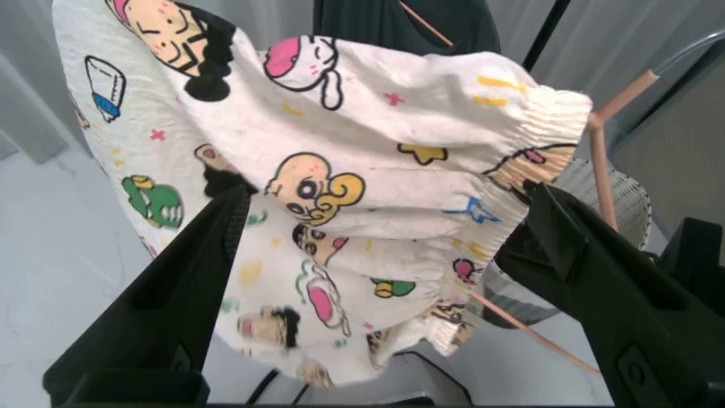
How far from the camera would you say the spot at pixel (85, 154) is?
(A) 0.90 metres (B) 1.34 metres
(B) 1.34 metres
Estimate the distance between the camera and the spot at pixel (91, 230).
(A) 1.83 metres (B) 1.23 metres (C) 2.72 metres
(B) 1.23 metres
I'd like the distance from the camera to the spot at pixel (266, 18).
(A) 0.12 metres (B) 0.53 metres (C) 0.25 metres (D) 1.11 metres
(D) 1.11 metres
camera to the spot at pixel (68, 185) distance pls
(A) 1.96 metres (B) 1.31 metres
(B) 1.31 metres
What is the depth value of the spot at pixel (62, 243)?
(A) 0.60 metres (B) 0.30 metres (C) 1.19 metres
(C) 1.19 metres
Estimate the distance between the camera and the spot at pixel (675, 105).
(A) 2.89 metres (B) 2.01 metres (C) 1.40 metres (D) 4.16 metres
(C) 1.40 metres
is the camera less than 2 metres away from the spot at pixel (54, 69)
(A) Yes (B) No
(A) Yes
